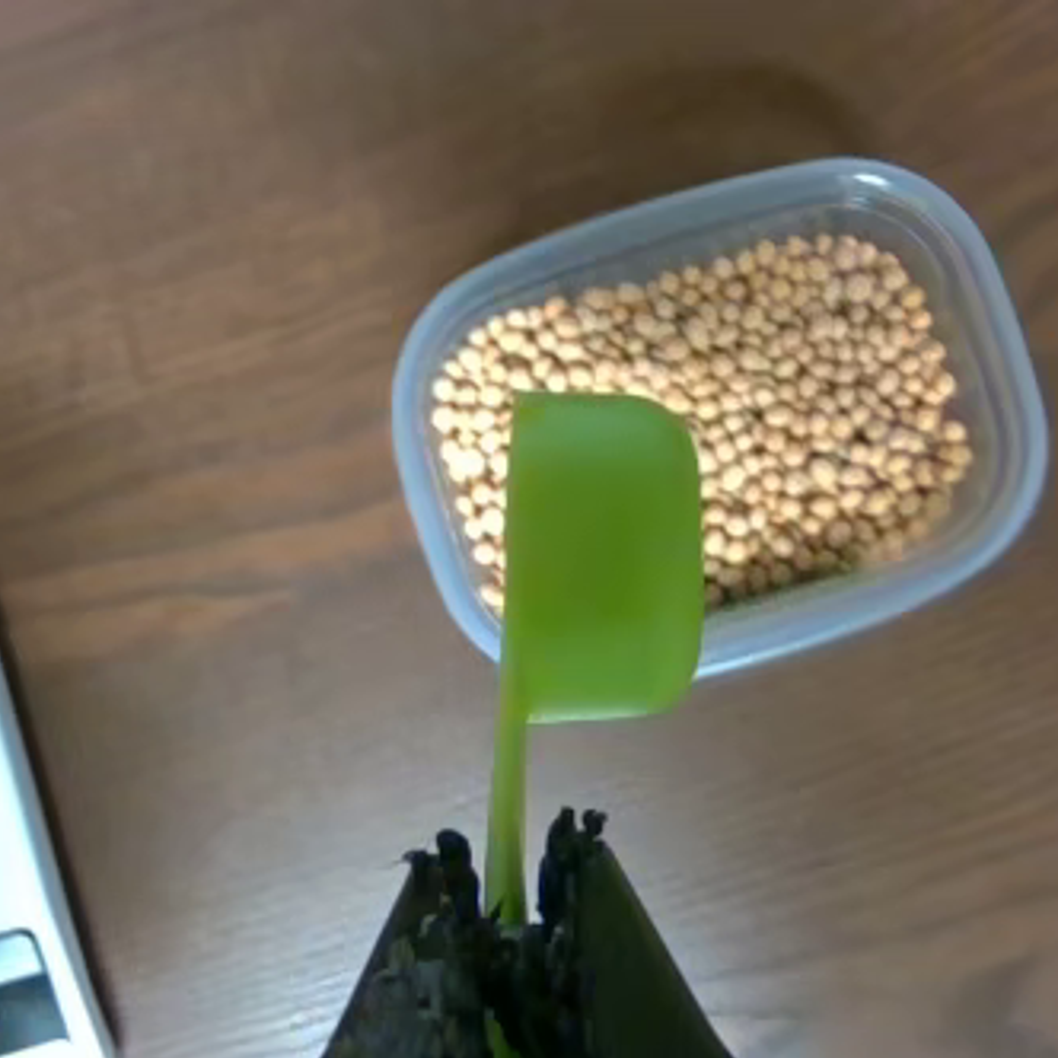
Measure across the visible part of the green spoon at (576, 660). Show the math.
True size ≈ 2.1 cm
Edges: (504, 656), (691, 667)
Size in pixels = √((691 − 504)² + (667 − 656)²) = 187 px
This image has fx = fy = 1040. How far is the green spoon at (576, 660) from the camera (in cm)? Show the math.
Distance from the camera = focal length × true size / size in pixels = 1040 × 2.1 / 187 = 11.7 cm
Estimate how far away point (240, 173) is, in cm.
34.9
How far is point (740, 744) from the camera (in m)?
0.332
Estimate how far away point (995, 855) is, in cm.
32.5
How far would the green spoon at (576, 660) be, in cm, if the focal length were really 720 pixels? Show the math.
Distance from the camera = focal length × true size / size in pixels = 720 × 2.1 / 187 = 8.1 cm
